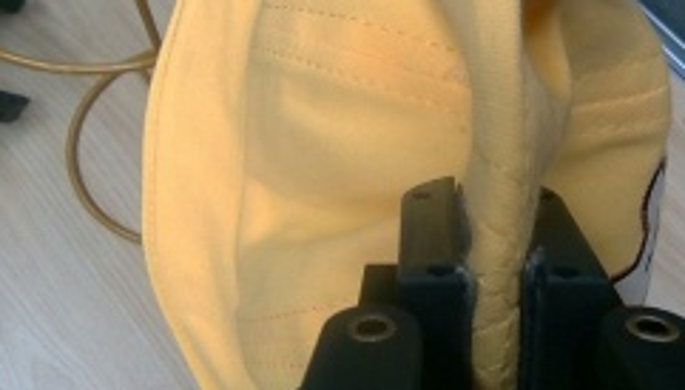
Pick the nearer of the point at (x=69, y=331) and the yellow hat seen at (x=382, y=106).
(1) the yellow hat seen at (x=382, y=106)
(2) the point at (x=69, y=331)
1
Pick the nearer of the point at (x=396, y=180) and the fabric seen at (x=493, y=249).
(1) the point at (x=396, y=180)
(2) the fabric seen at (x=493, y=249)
2
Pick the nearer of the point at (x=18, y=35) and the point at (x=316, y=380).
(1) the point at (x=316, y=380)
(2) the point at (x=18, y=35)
1
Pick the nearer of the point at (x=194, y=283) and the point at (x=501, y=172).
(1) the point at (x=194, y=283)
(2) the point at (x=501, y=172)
2
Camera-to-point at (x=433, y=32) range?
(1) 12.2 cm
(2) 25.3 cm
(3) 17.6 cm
1
